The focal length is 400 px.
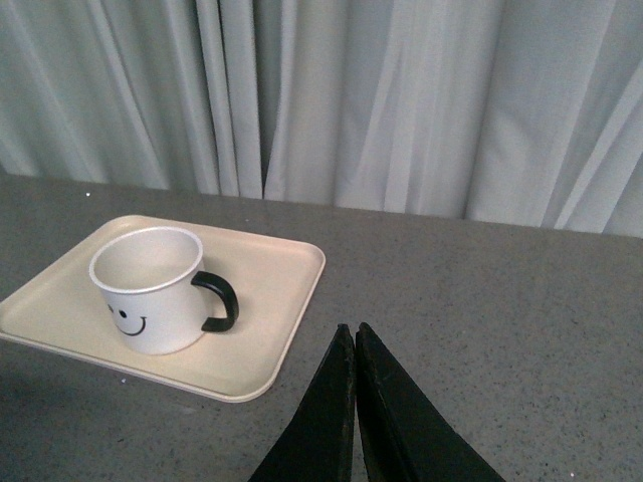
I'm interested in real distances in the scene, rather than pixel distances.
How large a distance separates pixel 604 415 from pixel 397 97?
14.52 inches

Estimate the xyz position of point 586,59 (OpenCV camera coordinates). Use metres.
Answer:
(0.265, -0.186, 0.396)

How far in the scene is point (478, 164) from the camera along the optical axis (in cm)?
52.6

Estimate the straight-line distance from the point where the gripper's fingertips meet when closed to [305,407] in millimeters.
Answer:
33

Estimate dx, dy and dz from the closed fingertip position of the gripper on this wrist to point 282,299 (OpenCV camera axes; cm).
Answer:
(-5.0, 3.6, 33.4)

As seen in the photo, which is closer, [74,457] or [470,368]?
[74,457]

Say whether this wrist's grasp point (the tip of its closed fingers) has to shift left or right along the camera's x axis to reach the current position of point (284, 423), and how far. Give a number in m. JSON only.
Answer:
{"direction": "left", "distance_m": 0.037}

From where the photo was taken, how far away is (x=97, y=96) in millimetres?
605

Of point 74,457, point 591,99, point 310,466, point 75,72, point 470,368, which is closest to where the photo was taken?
point 310,466

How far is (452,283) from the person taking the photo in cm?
46.0

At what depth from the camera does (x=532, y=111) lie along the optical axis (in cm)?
44.7

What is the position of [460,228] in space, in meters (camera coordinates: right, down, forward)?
(0.195, -0.025, 0.562)

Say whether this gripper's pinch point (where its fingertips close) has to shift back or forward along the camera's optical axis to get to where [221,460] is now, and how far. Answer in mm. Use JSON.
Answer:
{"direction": "forward", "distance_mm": 189}

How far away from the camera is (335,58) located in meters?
0.481

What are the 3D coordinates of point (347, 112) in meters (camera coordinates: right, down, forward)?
(0.032, -0.168, 0.506)

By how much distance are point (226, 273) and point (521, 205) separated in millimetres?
391

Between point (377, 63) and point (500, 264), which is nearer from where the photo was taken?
point (377, 63)

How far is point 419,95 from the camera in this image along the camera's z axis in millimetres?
472

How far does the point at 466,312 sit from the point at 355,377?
1.218 ft

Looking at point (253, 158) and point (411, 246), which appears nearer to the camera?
point (411, 246)

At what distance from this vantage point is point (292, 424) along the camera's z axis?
6.6cm

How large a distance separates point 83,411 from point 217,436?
115 mm

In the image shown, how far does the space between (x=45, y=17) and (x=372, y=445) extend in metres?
0.700

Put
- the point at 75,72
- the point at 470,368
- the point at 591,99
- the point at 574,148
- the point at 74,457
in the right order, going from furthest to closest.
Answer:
1. the point at 75,72
2. the point at 574,148
3. the point at 591,99
4. the point at 470,368
5. the point at 74,457

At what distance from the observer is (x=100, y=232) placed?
54.4 cm

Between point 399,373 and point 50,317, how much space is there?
0.449 meters

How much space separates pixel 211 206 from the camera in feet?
2.043
